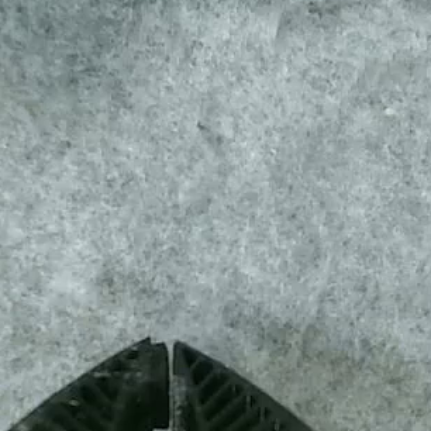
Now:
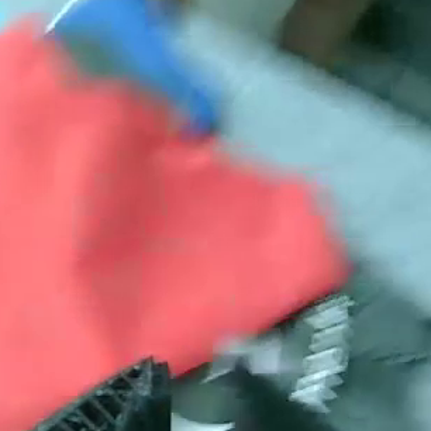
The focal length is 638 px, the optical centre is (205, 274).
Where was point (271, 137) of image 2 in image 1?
out of view
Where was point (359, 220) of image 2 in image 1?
out of view
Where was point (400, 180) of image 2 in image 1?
out of view
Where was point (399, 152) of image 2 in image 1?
out of view
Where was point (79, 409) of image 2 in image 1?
on the gripper
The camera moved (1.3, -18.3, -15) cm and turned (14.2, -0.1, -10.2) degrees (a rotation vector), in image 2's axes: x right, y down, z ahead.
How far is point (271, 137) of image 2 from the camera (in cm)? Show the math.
In image 1: out of view, so can't triangulate
Depth by eye ~ 39.0 cm
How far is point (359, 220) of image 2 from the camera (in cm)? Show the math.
In image 1: out of view, so can't triangulate
Depth by eye ~ 37.5 cm
